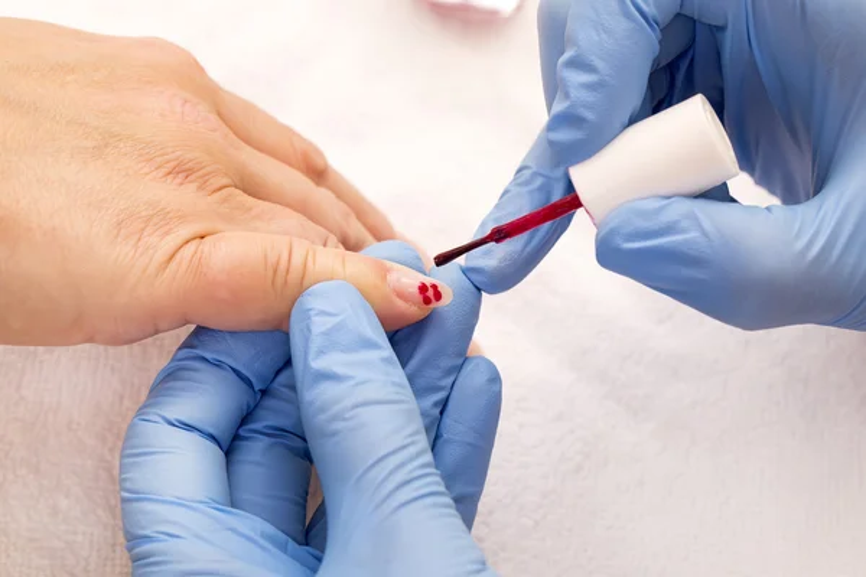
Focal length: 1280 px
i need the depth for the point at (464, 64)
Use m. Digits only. 0.371
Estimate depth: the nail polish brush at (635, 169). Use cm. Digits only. 26.8
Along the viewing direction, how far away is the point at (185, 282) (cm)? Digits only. 27.3
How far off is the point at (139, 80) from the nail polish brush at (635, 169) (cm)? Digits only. 12.3
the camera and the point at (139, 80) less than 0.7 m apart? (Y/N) Y
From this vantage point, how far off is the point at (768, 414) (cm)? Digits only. 31.8
